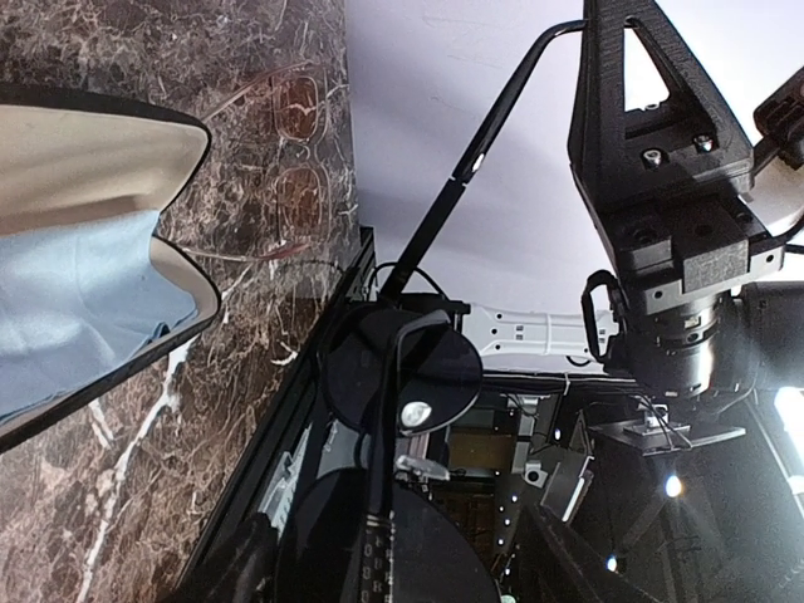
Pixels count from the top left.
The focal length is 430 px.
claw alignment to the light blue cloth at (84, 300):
left: 11.6 cm; up: 3.4 cm
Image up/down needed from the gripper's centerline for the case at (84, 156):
up
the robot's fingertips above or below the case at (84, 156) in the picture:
below
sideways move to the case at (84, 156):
left: 11.1 cm
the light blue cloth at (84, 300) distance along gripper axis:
5.8 cm
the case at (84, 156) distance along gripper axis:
6.7 cm
